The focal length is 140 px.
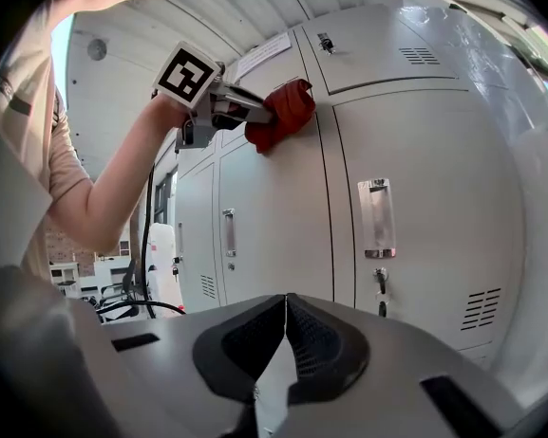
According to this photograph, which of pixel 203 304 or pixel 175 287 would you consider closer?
pixel 203 304

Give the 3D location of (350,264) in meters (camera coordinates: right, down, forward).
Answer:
(0.107, 0.063, 0.178)

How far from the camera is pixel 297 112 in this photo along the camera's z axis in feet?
0.56

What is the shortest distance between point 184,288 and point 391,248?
62.8 centimetres

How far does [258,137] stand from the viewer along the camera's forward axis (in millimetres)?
246

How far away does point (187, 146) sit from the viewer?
8.64 inches

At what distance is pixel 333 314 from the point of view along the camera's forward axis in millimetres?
68

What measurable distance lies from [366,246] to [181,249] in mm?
555

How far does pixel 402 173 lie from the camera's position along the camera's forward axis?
0.14 meters

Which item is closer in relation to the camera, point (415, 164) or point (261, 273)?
point (415, 164)

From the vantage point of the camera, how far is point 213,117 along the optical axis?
19.3 cm

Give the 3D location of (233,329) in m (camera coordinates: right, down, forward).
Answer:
(-0.020, 0.050, 0.055)

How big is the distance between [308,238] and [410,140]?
0.690 ft

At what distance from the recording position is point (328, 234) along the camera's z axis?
199 millimetres

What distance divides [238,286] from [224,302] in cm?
8.5

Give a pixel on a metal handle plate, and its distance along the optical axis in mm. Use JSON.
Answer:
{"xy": [376, 216], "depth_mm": 163}

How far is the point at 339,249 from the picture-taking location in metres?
0.19

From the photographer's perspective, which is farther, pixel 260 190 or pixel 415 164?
pixel 260 190
